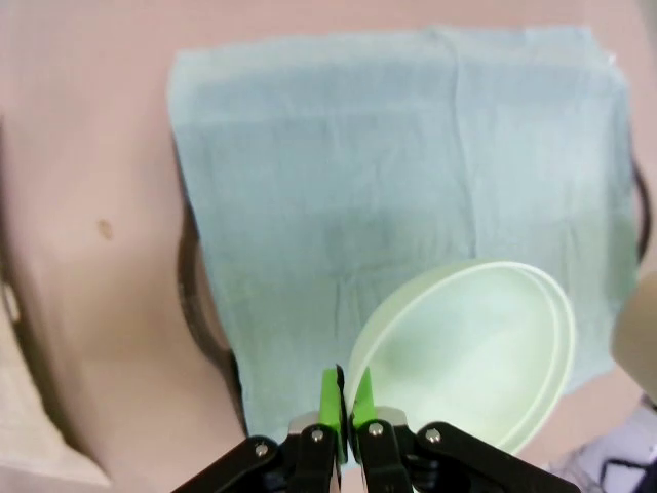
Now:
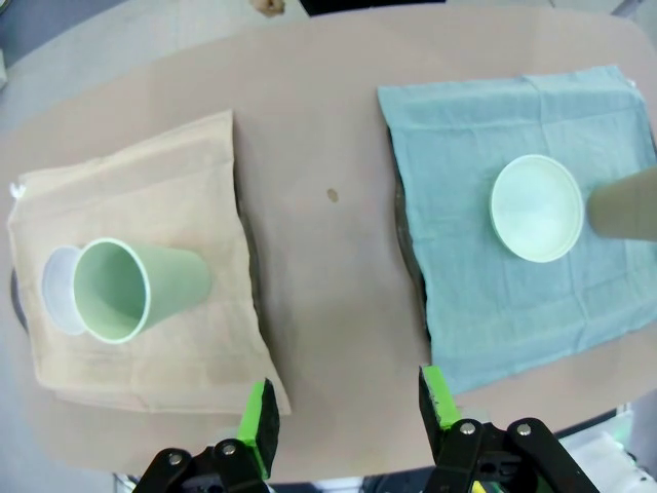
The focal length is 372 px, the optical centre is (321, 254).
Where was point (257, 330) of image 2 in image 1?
[40, 412]
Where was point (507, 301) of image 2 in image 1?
hidden
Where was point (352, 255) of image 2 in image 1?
[139, 318]
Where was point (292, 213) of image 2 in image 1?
[54, 259]
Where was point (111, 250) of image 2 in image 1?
out of view
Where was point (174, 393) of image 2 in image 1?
out of view
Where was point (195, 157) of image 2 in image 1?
out of view
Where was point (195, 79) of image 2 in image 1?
out of view
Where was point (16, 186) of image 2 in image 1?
out of view
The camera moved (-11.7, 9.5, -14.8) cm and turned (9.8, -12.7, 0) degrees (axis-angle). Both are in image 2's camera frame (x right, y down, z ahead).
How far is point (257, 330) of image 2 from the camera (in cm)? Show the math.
Same point in image 1: (40, 412)
Lens distortion: too large to triangulate
Depth by eye: about 40.6 cm
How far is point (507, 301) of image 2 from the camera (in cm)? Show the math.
Same point in image 1: hidden, so can't triangulate
Depth by eye: about 39.3 cm
